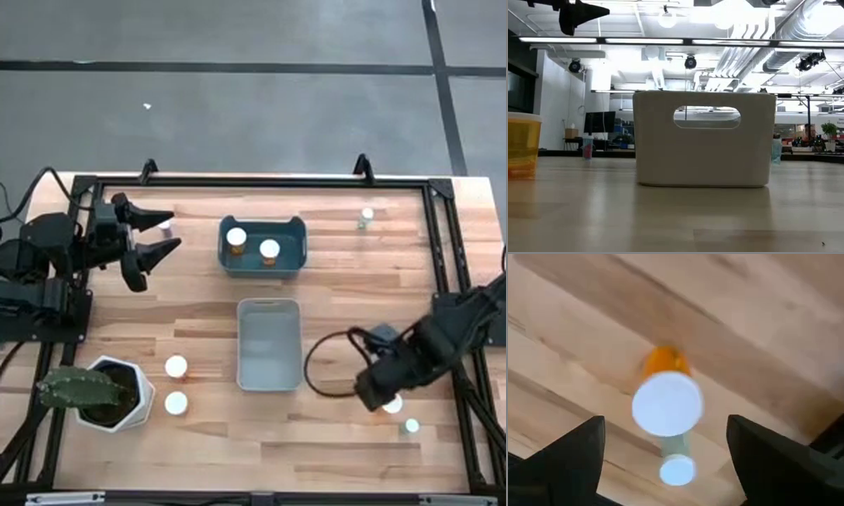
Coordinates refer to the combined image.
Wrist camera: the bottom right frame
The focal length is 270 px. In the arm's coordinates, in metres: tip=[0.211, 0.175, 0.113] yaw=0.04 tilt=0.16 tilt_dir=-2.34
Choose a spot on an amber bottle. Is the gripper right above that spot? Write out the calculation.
Amber bottle: pixel (667, 400)
Going straight down, the gripper lands at: (676, 332)
Gap right in the image: about -0.003 m
Gap up in the image: about -0.024 m
Image right, in the arm's axes = (cos(yaw), sin(yaw)) = (cos(0.04), sin(0.04)) = (0.999, 0.040)
Image up, in the arm's axes = (-sin(yaw), cos(yaw)) = (-0.040, 0.999)
Move = gap right * image right + gap up * image up = -0.003 * (0.999, 0.040) + (-0.024) * (-0.040, 0.999) = (-0.002, -0.024) m
New position = tip + move = (0.211, 0.175) + (-0.002, -0.024) = (0.209, 0.151) m
Distance to move = sqrt((-0.002)^2 + (-0.024)^2) = 0.024 m
Lined up (within 0.02 m)? 0.024 >= 0.02, so no
